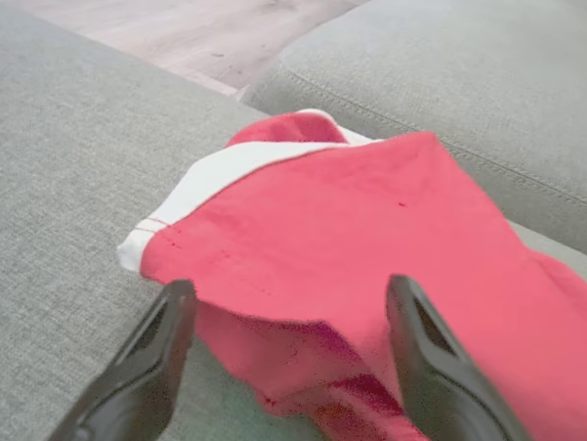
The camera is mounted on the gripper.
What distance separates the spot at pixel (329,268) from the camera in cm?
13.9 centimeters
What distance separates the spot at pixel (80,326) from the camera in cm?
14.7 centimeters
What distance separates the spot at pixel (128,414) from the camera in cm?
7.2 centimeters
